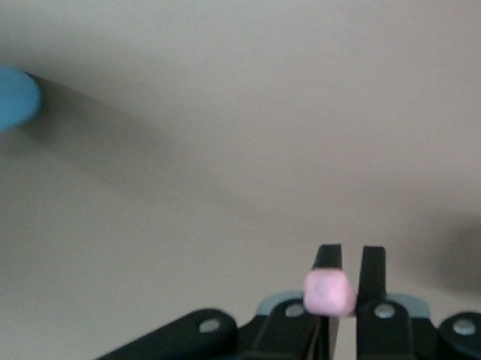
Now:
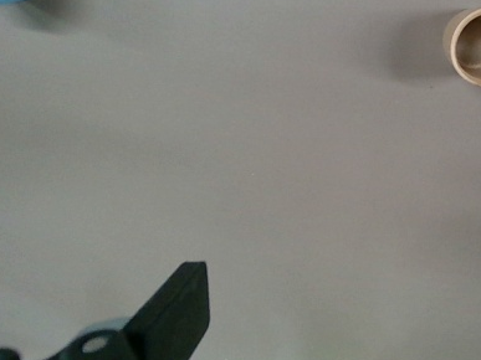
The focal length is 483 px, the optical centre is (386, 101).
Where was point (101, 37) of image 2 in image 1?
[95, 180]
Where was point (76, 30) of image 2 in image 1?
[66, 166]
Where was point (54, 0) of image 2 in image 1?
[47, 127]
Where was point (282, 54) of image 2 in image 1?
[312, 236]
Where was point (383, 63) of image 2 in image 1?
[431, 268]
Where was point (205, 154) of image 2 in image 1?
hidden
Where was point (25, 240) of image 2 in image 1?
out of view
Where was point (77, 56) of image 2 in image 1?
[61, 196]
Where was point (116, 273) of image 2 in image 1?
out of view
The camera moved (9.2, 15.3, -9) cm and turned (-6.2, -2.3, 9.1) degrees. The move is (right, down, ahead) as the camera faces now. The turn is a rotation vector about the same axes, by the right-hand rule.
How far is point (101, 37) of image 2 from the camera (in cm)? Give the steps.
Same point in image 1: (95, 180)
Lens distortion: small
Corrected for the turn = (95, 180) rotated by (6.2, 2.3, -9.1) degrees = (137, 168)
Disparity in y = 168 − 37 = 131 px
Pixels from centre = 168 − 101 = 67 px
Depth = (focal length × move down − pixels from centre × move ahead) ÷ disparity = (483 × 15.3 − 67 × (-9)) ÷ 131 = (7389.9 − (-603)) ÷ 131 = 7992.9 ÷ 131 = 61.0 cm
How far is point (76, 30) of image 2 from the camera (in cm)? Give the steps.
Same point in image 1: (66, 166)
Lens distortion: small
Corrected for the turn = (66, 166) rotated by (6.2, 2.3, -9.1) degrees = (107, 159)
Disparity in y = 159 − 30 = 129 px
Pixels from centre = 159 − 101 = 58 px
Depth = (focal length × move down − pixels from centre × move ahead) ÷ disparity = (483 × 15.3 − 58 × (-9)) ÷ 129 = (7389.9 − (-522)) ÷ 129 = 7911.9 ÷ 129 = 61.3 cm
